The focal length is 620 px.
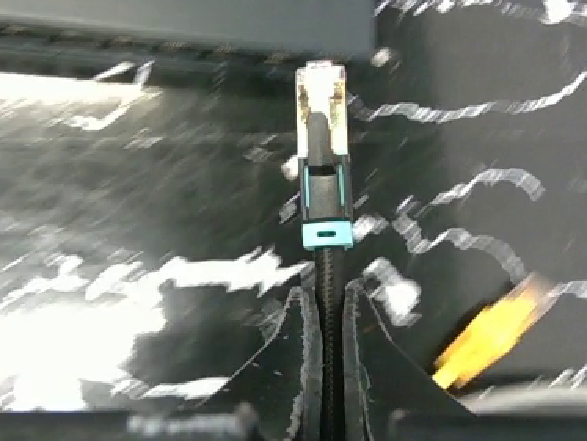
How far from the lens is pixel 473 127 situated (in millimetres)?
214

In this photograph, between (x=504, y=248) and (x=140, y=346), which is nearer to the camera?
(x=140, y=346)

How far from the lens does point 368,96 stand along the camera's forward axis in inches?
8.24

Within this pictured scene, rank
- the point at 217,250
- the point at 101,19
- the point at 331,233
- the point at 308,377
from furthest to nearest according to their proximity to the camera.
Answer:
1. the point at 217,250
2. the point at 101,19
3. the point at 331,233
4. the point at 308,377

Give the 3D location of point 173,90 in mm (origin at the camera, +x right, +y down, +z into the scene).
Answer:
(-38, -42, 200)

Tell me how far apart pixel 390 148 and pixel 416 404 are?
0.138 metres

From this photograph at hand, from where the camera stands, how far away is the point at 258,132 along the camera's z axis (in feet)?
0.665

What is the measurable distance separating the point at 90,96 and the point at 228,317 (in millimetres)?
81

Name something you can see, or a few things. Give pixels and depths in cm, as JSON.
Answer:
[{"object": "plug", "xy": [324, 156], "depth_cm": 13.9}]

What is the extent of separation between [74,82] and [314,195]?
100mm

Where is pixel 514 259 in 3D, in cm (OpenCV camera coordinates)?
(7.8, 1.4, 21.1)

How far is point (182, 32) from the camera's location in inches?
6.96

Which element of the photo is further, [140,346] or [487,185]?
[487,185]

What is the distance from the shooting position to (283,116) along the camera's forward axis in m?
0.204

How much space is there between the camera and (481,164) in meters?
0.213

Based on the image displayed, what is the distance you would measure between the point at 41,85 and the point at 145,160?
0.038m

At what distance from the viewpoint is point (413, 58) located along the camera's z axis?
0.700 ft

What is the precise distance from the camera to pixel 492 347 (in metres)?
0.194
